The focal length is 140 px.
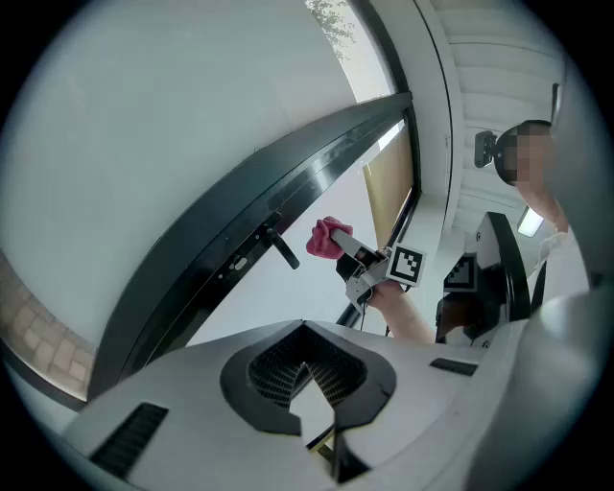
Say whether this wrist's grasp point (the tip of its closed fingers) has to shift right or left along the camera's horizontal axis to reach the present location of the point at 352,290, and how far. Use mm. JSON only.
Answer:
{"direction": "right", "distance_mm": 76}

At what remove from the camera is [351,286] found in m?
0.261

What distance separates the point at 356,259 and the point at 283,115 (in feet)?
1.232

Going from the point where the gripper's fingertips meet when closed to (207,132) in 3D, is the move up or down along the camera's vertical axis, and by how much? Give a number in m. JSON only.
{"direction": "up", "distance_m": 0.261}

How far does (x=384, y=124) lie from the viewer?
500 millimetres

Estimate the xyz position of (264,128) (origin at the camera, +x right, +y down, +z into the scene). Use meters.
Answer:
(-0.097, -0.253, 0.269)

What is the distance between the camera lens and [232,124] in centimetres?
22.9

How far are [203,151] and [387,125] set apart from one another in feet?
2.445

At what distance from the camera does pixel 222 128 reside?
0.721ft

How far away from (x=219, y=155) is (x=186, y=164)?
0.064 m

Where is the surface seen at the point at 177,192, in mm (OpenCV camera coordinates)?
(-235, -88, 204)

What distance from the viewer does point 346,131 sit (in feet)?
1.176

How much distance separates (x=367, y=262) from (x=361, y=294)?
6.2 cm

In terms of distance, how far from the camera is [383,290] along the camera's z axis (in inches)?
9.52

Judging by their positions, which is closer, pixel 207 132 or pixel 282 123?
pixel 207 132

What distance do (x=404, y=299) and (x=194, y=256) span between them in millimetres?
379

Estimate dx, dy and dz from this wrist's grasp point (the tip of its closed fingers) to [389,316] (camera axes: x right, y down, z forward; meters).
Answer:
(0.154, 0.099, 0.137)

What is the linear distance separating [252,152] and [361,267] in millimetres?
321

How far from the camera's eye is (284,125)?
29.5cm

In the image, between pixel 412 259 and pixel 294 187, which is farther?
pixel 294 187

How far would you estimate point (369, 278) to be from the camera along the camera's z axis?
0.782 feet

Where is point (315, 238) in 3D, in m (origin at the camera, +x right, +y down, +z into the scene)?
(0.017, -0.005, 0.319)

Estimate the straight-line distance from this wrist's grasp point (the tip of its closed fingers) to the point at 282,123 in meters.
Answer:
0.389

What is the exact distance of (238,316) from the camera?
337mm
